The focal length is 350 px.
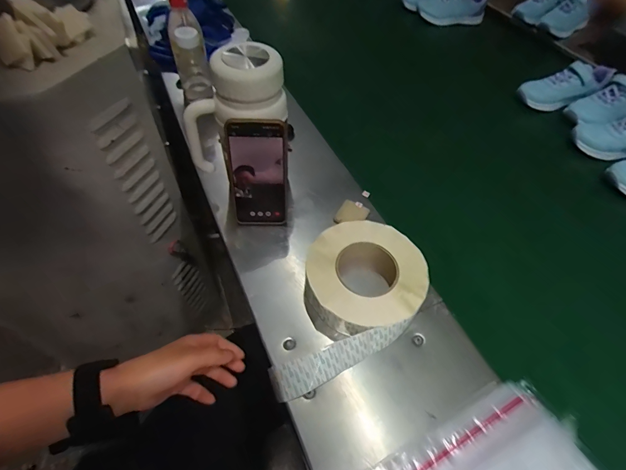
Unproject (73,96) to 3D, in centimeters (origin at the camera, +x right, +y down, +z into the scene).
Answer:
(-29.2, -16.9, 42.4)

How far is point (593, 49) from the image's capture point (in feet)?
3.334

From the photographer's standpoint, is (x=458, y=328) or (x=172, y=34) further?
(x=172, y=34)

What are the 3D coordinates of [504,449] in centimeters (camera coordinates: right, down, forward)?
(19.7, 22.1, 35.8)

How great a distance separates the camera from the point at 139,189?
0.606 m

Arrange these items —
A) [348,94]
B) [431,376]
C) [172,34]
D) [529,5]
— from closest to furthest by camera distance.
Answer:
[431,376], [172,34], [529,5], [348,94]

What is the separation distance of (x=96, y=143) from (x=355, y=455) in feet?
1.711

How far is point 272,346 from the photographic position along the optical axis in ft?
1.382

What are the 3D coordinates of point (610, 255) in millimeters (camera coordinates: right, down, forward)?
(602, 41, 703)

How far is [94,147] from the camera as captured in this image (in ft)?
1.638

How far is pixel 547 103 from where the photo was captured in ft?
2.483

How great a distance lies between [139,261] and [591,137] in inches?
36.94

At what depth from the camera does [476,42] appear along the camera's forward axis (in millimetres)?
1043

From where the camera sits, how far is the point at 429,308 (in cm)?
45.7

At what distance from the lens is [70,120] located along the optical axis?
1.462ft

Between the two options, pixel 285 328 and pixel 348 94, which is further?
pixel 348 94

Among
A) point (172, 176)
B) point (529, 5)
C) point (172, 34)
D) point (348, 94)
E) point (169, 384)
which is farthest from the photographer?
point (348, 94)

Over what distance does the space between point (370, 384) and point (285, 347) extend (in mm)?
109

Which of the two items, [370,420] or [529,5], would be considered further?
[529,5]

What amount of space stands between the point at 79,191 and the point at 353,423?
51.5 cm

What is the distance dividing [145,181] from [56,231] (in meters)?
0.167

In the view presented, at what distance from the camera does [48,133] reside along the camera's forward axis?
1.442ft

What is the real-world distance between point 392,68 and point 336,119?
0.792 feet
